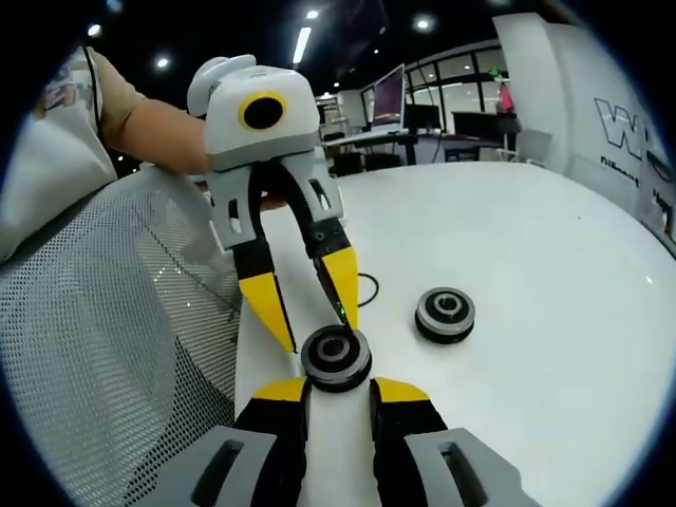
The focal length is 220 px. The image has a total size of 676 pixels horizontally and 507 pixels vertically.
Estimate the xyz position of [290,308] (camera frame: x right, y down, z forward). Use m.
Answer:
(-0.043, 0.036, 0.190)

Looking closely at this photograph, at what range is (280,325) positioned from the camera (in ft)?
0.384

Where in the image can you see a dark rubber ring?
[311,358]

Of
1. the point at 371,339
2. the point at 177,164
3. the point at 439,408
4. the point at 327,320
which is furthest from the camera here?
the point at 177,164

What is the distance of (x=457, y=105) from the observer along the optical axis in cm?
242.5

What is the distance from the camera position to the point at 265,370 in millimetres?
140

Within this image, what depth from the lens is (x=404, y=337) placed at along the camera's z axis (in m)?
0.148

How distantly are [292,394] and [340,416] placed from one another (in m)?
0.042

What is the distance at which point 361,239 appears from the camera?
0.889 ft

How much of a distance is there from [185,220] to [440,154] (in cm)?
201.2

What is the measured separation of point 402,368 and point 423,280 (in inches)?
3.54

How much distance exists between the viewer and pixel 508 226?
9.71 inches

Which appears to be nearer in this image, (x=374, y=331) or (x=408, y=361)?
(x=408, y=361)

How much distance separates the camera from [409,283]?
0.193 metres

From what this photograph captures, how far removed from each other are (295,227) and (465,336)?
28.0cm

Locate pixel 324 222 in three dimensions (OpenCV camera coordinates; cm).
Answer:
(-1.0, -2.8, 13.5)

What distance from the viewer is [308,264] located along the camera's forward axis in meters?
0.243

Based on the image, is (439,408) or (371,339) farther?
(371,339)
